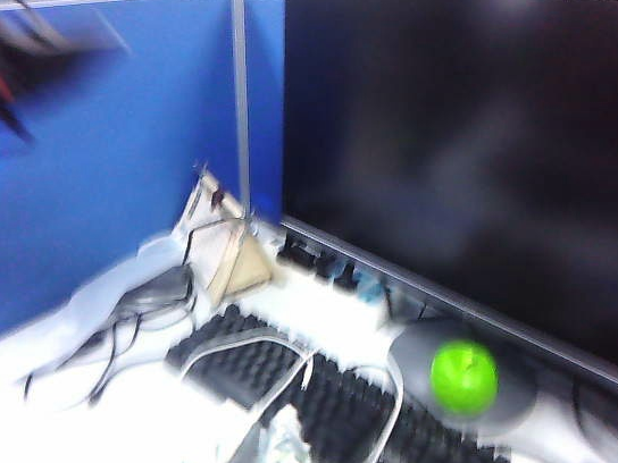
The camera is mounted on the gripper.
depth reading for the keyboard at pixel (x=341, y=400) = 24 inches.
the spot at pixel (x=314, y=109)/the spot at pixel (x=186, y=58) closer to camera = The spot at pixel (x=314, y=109).
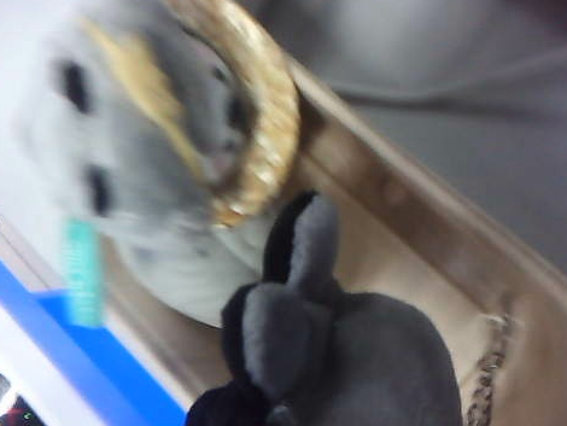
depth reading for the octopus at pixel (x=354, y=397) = 4 inches.
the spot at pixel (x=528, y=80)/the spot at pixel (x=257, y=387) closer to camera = The spot at pixel (x=257, y=387).
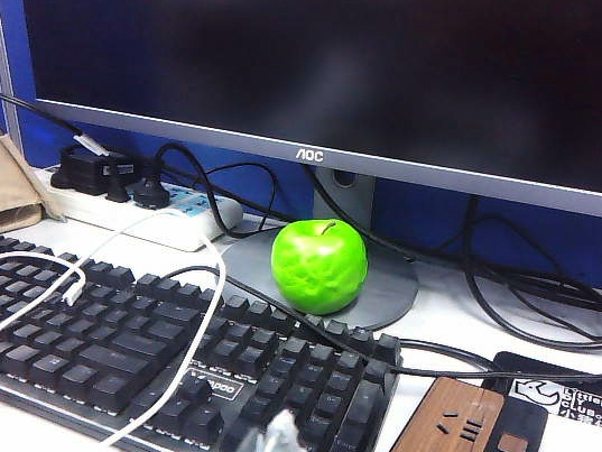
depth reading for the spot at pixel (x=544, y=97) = 13 inches.
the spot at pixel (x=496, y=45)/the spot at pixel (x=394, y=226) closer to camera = The spot at pixel (x=496, y=45).
